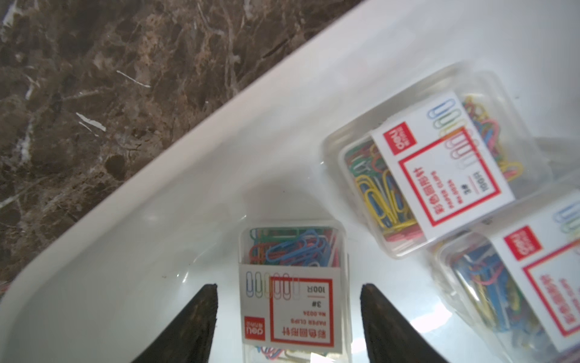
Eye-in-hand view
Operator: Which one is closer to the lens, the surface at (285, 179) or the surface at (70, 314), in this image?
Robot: the surface at (285, 179)
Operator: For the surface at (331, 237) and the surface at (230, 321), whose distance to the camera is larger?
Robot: the surface at (230, 321)
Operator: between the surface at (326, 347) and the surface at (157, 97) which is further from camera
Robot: the surface at (157, 97)
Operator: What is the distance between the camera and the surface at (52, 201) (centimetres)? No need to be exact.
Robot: 15 cm
